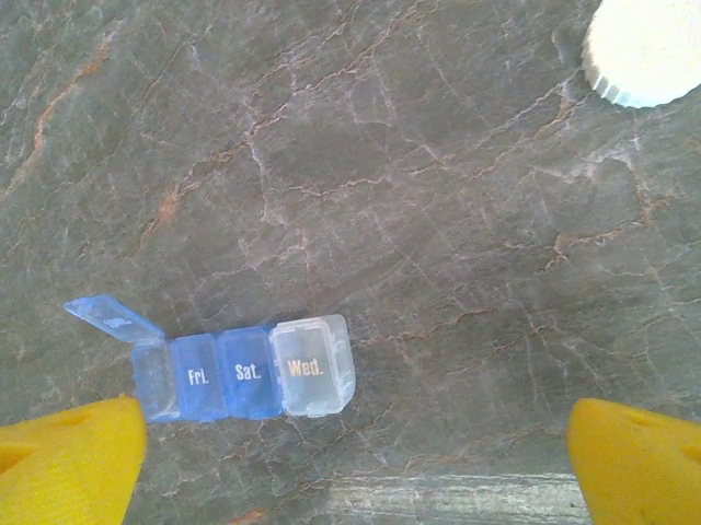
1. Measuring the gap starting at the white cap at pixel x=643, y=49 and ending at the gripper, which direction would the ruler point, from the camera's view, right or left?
left
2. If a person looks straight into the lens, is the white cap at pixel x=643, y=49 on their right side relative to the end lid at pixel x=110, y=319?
no
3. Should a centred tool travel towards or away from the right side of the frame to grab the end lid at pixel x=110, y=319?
away from
